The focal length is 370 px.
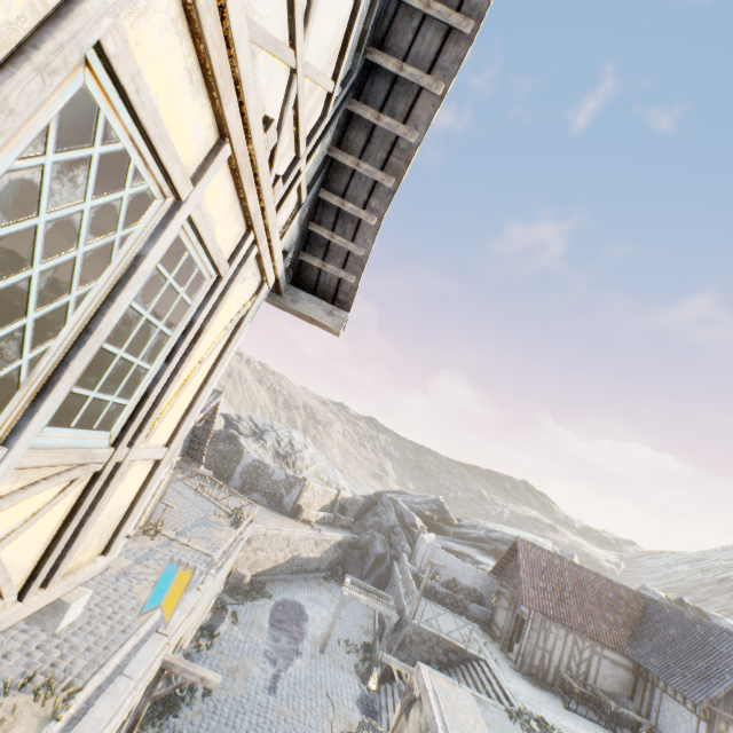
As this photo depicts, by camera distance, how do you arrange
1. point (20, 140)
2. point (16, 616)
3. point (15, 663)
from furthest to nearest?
point (15, 663) > point (16, 616) > point (20, 140)

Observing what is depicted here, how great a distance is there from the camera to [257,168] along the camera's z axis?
2.31 meters

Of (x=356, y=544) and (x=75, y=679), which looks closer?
(x=75, y=679)

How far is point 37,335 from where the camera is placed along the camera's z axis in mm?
1447

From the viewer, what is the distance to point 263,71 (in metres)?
2.02

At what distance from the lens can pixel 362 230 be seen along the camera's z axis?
13.1 feet

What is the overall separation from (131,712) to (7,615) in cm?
902

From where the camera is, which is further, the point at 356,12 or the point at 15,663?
the point at 15,663

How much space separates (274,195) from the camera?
274cm

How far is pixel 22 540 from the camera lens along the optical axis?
1938 mm

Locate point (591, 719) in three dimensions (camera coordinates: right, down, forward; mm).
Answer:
(9979, 15666, 16250)

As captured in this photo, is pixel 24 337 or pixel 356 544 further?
pixel 356 544

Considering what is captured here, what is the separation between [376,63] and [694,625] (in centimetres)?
2657

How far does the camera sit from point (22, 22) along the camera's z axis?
0.96 metres

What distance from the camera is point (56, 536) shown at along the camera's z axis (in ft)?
7.24

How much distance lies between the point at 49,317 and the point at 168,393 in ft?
4.30

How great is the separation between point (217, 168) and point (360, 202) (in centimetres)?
209

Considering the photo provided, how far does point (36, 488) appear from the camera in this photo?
1.81m

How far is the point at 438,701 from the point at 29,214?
52.5ft

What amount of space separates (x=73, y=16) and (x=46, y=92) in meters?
0.22

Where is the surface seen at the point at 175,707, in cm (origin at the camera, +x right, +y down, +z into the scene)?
(-586, 1047, 1126)

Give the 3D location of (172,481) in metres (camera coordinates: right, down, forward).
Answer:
(-8.00, 4.75, 15.11)

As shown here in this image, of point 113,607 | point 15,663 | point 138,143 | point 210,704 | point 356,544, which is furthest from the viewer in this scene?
point 356,544
